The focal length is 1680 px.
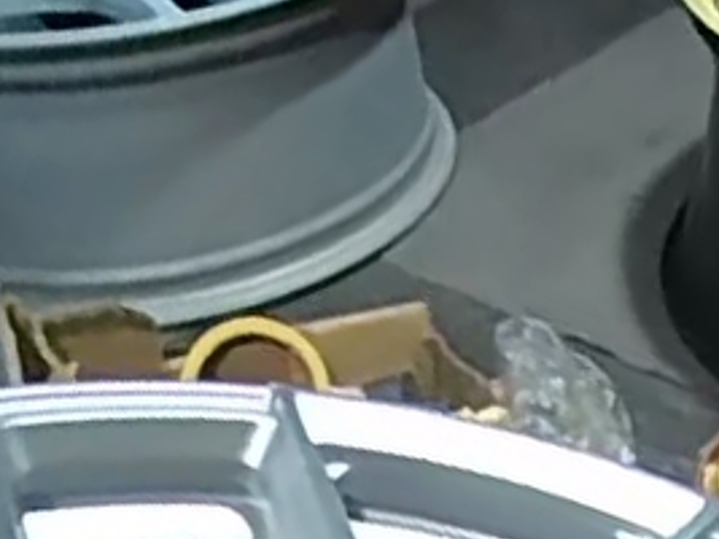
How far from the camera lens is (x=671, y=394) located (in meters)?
1.19

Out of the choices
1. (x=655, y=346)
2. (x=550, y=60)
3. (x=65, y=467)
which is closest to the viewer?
(x=65, y=467)

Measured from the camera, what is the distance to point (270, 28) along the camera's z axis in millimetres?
1291

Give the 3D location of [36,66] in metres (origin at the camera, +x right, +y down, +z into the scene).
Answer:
(-0.231, -0.146, 1.242)

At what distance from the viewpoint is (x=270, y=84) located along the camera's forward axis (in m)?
1.32

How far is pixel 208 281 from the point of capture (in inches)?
53.72

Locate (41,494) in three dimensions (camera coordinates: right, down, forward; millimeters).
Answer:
(-120, 85, 648)

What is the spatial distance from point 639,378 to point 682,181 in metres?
0.23

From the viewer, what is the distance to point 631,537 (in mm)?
679

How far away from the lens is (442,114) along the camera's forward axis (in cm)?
155.1

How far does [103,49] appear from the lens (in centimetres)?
123.8

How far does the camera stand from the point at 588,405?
44.35 inches

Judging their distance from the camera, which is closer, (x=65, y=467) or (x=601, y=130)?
(x=65, y=467)

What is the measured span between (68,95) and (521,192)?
1.607 feet

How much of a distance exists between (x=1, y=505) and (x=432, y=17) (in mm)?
1312

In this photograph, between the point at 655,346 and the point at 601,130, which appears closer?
the point at 655,346

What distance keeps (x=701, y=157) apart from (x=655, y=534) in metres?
0.70

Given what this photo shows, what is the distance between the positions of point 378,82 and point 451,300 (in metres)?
0.21

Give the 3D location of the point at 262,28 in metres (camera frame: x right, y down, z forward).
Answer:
(-0.072, -0.181, 1.283)

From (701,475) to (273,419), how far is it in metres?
0.47

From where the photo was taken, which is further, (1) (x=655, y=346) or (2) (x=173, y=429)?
(1) (x=655, y=346)

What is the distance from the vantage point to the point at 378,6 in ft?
4.53

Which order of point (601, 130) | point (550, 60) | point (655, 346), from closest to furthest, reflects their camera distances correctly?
point (655, 346)
point (601, 130)
point (550, 60)
